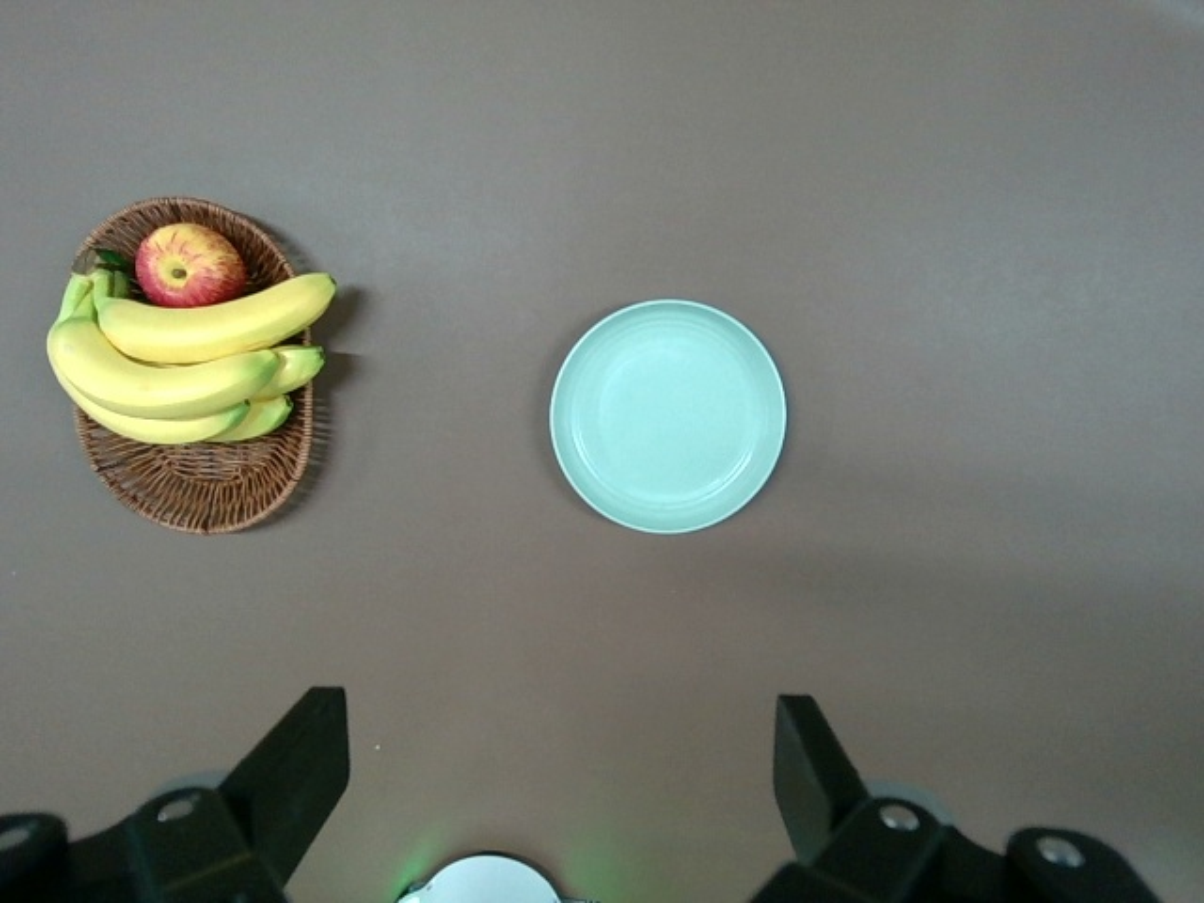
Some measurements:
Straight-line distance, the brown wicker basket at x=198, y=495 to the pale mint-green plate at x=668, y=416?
It's about 42.4 cm.
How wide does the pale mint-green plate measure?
About 20.1 cm across.
